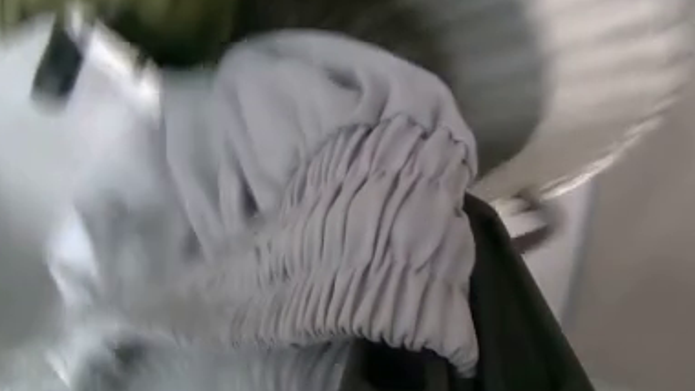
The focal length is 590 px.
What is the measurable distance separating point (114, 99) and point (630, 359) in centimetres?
88.2

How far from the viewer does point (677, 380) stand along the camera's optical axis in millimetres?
878

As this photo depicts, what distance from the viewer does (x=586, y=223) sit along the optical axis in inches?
43.28

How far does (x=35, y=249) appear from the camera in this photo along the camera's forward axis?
0.731 metres

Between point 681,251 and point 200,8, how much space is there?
878 millimetres

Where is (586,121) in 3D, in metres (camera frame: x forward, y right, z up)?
(0.605, 0.250, 0.077)

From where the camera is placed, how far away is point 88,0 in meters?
0.337

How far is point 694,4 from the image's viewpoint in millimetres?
1060

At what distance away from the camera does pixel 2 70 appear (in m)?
0.719

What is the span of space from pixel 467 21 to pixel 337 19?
0.610ft

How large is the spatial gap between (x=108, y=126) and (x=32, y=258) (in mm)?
183

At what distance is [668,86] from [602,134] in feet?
0.254

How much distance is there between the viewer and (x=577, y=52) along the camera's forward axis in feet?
2.108

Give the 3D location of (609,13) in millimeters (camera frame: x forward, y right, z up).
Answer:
(595, 269, 186)

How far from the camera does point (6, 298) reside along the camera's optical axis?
0.723 m

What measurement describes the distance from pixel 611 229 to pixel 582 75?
0.508 m

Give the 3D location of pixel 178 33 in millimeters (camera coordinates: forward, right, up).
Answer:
(387, -106, 102)

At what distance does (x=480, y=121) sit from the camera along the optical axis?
2.440 feet
